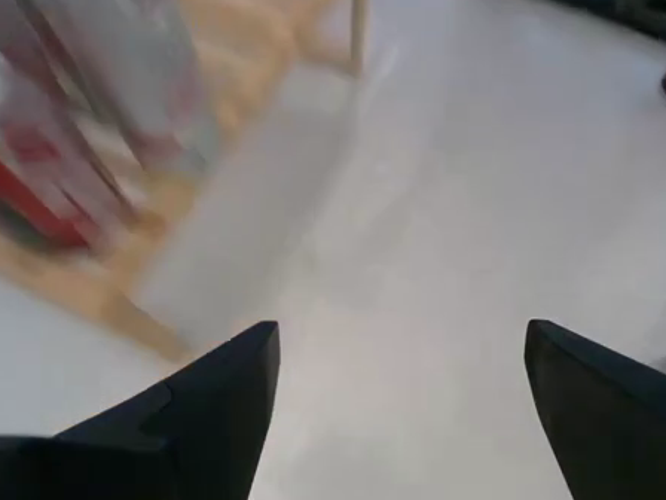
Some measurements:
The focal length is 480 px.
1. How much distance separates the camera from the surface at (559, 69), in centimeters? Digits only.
58.1
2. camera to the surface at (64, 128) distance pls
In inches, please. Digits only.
8.7
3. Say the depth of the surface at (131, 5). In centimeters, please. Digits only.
20.1
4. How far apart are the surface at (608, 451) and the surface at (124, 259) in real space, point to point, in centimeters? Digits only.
27.7
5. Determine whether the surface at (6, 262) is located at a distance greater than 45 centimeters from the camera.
No.
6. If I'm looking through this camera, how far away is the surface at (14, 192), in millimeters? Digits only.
217
